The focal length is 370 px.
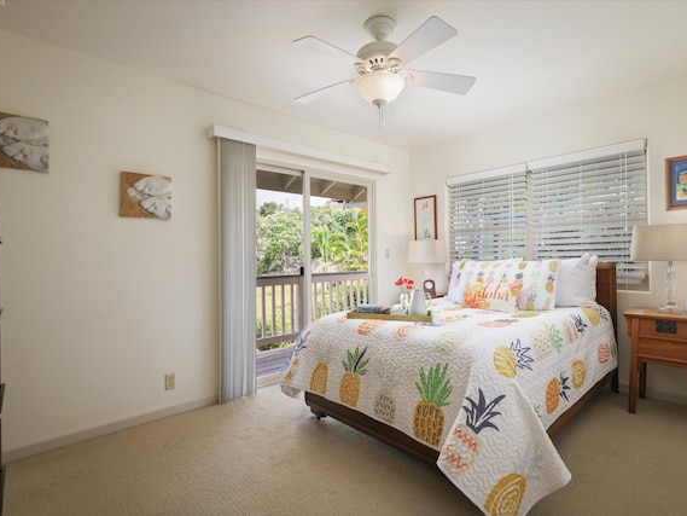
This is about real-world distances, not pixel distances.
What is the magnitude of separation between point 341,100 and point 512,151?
1.82m

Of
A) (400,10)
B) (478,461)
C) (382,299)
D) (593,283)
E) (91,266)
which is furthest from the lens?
(382,299)

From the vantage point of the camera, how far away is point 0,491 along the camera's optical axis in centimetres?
141

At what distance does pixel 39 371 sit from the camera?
7.40ft

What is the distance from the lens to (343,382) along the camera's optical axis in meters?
2.23

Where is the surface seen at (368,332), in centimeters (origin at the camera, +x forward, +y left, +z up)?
(217, -15, -44)

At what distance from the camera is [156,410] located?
2694mm

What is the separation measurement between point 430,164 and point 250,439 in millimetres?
3461

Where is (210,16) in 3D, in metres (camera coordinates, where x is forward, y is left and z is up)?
(2.05, 0.72, 1.31)

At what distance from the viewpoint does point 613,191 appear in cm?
309

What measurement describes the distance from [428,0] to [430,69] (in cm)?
75

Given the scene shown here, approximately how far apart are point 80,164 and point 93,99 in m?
0.44

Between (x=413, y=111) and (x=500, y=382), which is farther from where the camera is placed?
(x=413, y=111)

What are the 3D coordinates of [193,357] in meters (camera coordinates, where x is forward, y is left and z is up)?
(2.89, 1.15, -0.76)

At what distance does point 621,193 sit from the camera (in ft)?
10.0

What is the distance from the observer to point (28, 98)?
224 centimetres

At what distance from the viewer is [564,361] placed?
7.19 ft

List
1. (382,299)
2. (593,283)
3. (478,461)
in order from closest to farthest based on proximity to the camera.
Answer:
(478,461), (593,283), (382,299)

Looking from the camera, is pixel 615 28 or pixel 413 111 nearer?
pixel 615 28

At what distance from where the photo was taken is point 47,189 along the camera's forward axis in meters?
2.29

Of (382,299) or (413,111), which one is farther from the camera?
(382,299)

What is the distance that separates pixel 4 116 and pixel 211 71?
1226 millimetres

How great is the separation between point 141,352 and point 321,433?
4.51 ft
